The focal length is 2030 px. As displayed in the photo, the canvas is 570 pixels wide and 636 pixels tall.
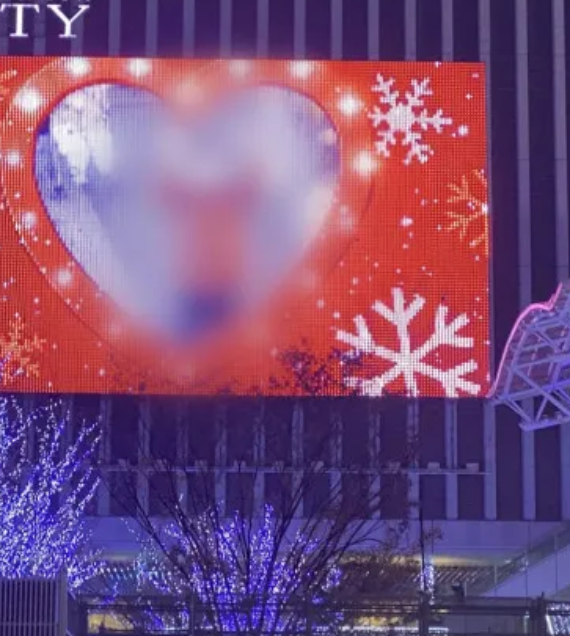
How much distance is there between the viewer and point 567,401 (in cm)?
5366

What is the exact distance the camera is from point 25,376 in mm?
66729

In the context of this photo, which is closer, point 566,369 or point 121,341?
point 566,369

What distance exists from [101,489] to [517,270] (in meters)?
15.8

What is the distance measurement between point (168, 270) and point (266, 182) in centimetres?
452

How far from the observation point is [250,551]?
50.3m

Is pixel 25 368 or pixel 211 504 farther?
pixel 25 368

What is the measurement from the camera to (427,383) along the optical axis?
219 feet

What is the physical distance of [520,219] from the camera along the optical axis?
6906 cm

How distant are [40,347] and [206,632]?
132 ft

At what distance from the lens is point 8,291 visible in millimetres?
67273

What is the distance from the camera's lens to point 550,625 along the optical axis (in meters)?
26.7

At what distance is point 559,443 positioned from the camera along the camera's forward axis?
6818 centimetres

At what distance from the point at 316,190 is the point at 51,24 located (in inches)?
425

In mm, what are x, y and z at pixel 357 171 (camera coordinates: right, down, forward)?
(2451, -4951, 68670)

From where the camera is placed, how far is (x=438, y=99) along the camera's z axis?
68934 millimetres

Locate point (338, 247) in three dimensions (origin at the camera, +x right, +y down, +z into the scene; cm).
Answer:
(179, -238, 6815)

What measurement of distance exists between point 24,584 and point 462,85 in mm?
44664

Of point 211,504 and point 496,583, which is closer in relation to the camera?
point 211,504

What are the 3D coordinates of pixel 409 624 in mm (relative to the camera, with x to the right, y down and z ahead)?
(1619, 3997, 26757)

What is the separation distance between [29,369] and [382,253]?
1238 cm
